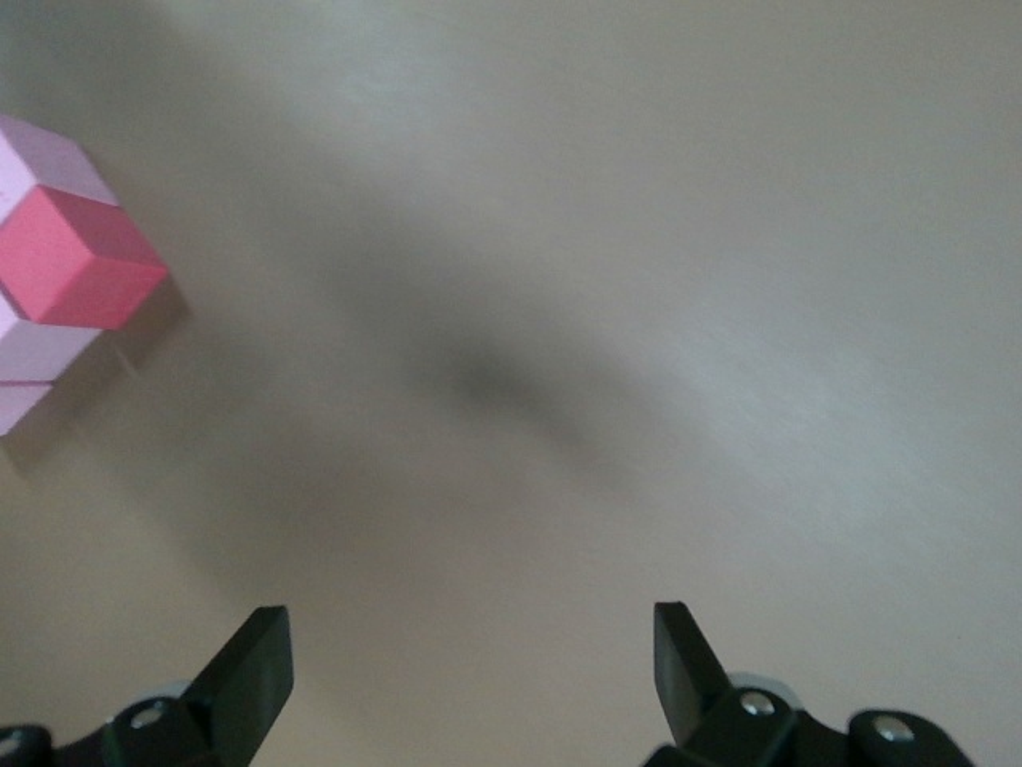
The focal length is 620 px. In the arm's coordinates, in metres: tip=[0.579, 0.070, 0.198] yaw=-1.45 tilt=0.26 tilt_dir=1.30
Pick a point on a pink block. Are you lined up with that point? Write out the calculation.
Pink block: at (19, 398)
Where the gripper would land: (574, 482)
Offset right in the image ~ -0.383 m
Offset up in the image ~ 0.050 m
Image right, in the arm's axes = (cos(yaw), sin(yaw)) = (cos(-1.45), sin(-1.45)) = (0.121, -0.993)
Image up, in the arm's axes = (-sin(yaw), cos(yaw)) = (0.993, 0.121)
Move = offset right * image right + offset up * image up = -0.383 * (0.121, -0.993) + 0.050 * (0.993, 0.121) = (0.003, 0.386) m
Target = tip + move = (0.579, 0.070) + (0.003, 0.386) = (0.582, 0.456) m
Length of the move = sqrt(0.003**2 + 0.386**2) = 0.386 m
Lined up (within 0.02 m)? 0.386 >= 0.02, so no
